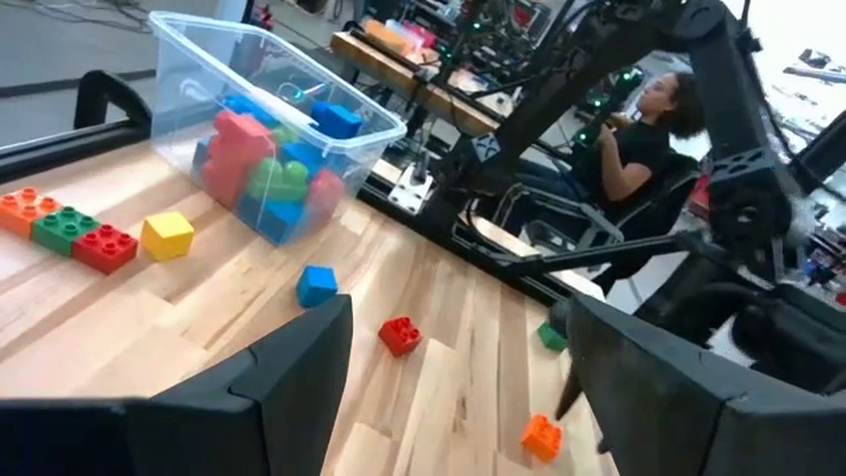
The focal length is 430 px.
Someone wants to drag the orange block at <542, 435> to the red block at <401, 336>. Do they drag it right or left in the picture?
left
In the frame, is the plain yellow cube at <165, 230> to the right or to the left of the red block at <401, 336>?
left
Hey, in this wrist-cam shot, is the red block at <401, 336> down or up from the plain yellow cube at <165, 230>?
down
